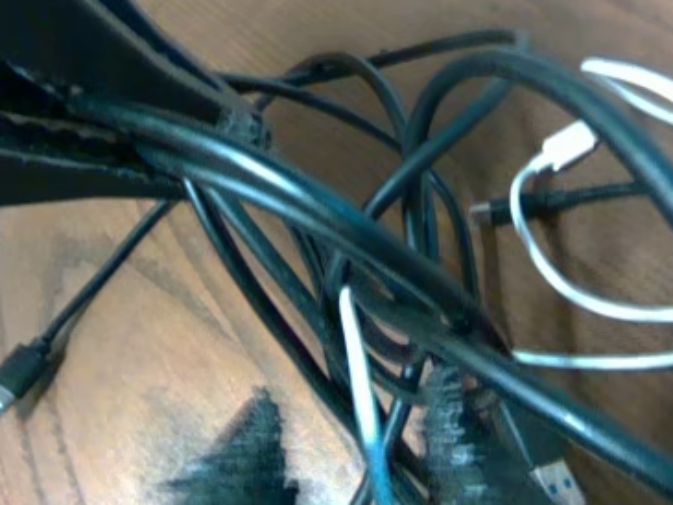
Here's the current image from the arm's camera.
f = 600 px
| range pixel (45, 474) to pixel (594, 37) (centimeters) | 26.4 |
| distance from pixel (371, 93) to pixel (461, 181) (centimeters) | 6.4 |
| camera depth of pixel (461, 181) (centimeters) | 21.8 |
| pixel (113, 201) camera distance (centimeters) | 27.6 |
